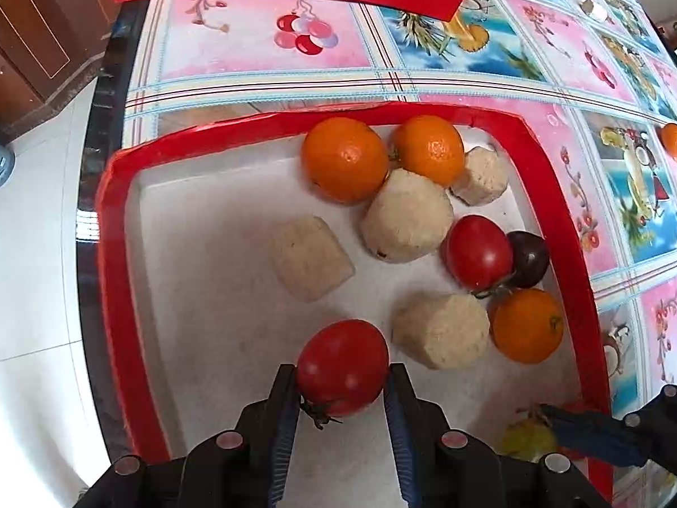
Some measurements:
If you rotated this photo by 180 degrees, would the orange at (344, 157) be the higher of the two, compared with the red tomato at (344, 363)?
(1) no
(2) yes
1

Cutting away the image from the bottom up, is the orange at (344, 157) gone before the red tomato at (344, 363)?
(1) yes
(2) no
2

